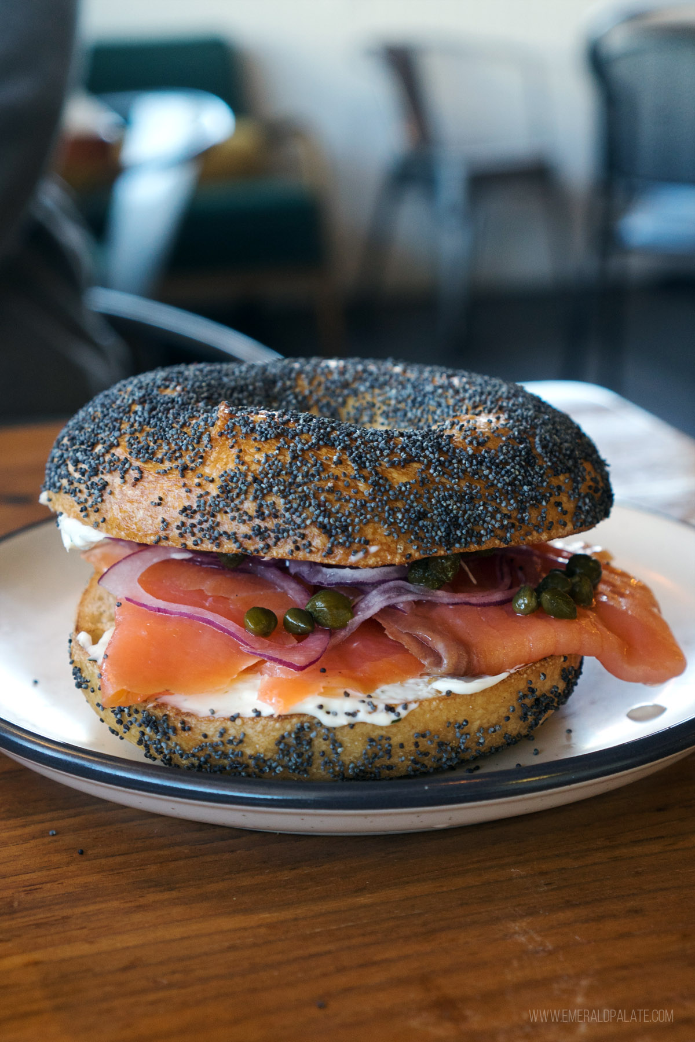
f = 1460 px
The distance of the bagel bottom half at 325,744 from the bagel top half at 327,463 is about 5.6 centimeters.
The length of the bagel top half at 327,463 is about 11.2 centimeters.
